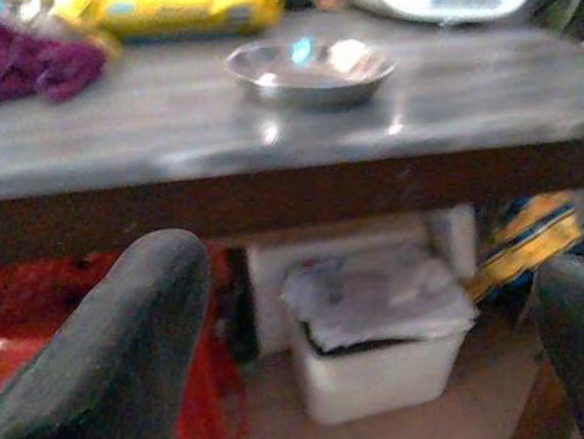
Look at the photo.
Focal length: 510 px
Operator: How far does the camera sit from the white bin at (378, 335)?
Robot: 82.3 centimeters.
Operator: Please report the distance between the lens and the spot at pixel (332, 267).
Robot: 95.1 centimeters.
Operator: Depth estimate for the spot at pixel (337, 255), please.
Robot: 98.1 centimeters.
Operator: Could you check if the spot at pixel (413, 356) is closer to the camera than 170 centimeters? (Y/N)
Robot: Y.
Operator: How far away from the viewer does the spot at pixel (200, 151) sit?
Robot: 40.3 centimeters.
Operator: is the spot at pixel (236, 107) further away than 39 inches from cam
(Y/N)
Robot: N.
